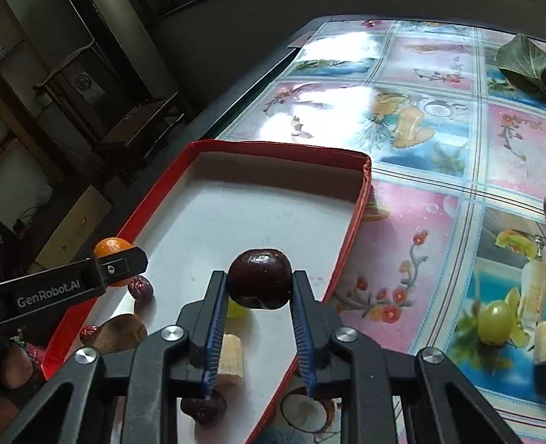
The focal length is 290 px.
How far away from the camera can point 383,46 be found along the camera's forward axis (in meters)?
0.359

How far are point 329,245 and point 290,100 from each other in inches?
8.92

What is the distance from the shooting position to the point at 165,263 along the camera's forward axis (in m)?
0.248

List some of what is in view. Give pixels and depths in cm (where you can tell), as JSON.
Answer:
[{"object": "dark fruit", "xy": [206, 408], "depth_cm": 13.9}, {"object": "dark red plum", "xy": [259, 279], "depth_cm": 10.7}, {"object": "patterned tablecloth", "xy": [425, 204], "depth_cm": 20.0}, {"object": "green grape", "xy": [495, 321]}, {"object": "tangerine", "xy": [110, 248], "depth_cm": 17.5}]

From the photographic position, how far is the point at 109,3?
3.716ft

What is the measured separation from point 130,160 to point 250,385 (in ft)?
4.322

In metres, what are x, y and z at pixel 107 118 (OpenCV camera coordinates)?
(-0.930, -0.576, 1.357)

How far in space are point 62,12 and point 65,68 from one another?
46.0 cm

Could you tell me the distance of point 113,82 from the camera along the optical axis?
1330 millimetres

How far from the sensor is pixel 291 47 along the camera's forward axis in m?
0.457

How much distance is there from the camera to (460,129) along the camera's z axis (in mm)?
228

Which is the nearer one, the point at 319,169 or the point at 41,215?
the point at 319,169

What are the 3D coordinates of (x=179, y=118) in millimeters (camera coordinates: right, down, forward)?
(-478, -532, 1362)

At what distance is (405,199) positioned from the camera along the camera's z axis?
0.209 meters

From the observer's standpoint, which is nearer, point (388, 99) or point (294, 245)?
point (294, 245)

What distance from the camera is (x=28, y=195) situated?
142.2cm

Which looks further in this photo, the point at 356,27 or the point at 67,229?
the point at 67,229
